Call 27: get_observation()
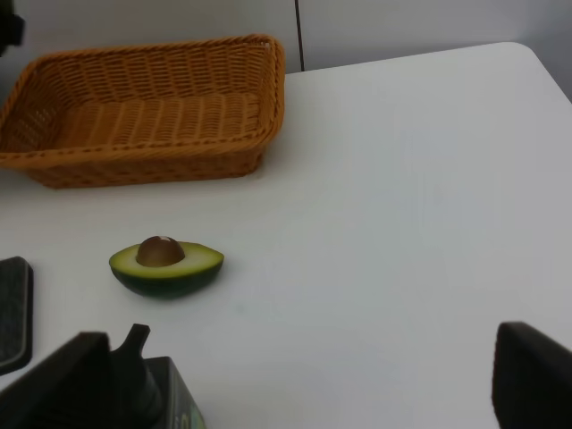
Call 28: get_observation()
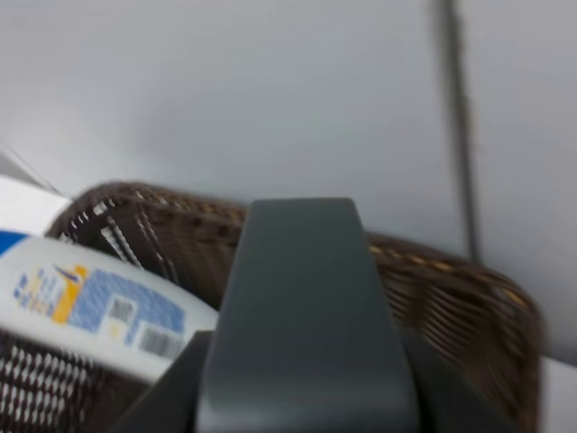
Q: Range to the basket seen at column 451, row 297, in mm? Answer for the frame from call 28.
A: About 347 mm
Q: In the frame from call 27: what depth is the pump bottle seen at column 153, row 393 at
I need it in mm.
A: About 280 mm
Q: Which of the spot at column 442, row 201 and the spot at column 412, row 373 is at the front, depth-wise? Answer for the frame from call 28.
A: The spot at column 412, row 373
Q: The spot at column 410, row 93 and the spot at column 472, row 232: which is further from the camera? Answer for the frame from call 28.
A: The spot at column 472, row 232
